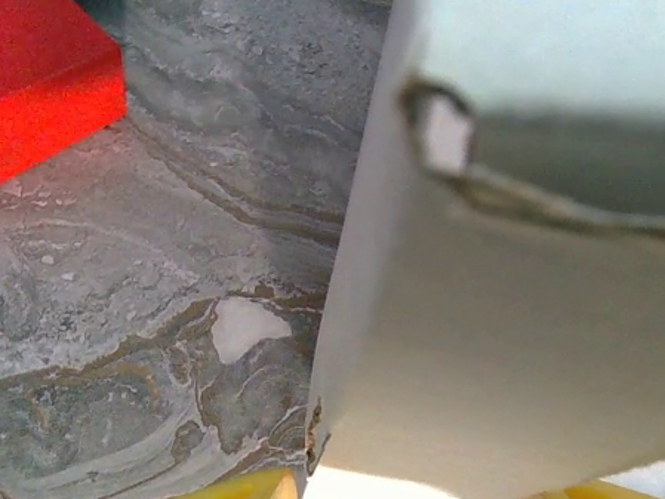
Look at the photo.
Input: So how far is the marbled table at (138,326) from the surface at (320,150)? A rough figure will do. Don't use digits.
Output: eight centimetres
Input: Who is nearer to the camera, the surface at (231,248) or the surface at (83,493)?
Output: the surface at (83,493)
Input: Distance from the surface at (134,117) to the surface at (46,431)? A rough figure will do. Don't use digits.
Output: nine centimetres
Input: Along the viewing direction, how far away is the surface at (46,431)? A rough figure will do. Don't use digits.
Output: fourteen centimetres
